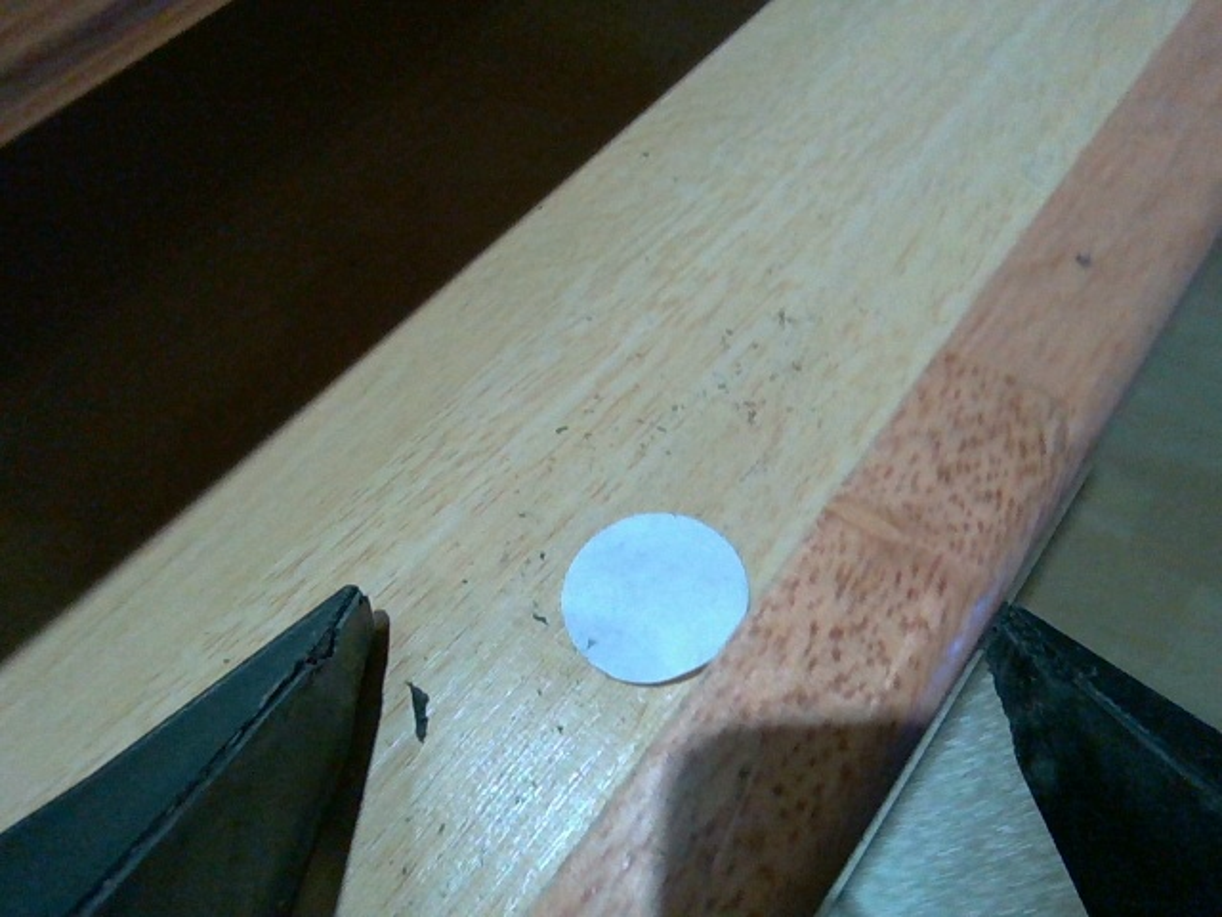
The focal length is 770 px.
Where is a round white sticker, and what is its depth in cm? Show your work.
Position in the image: (653, 598)
Endpoints: (599, 671), (705, 523)
Span in the image = sqrt((705 - 599)**2 + (671 - 523)**2) = 182 px
Physical span ~ 2.5 cm
Distance from the camera = focal length * physical span / span in the image = 770 * 2.5 / 182 = 10.6 cm
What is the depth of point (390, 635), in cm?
10.6
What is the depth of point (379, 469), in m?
0.12
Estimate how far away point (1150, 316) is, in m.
0.10
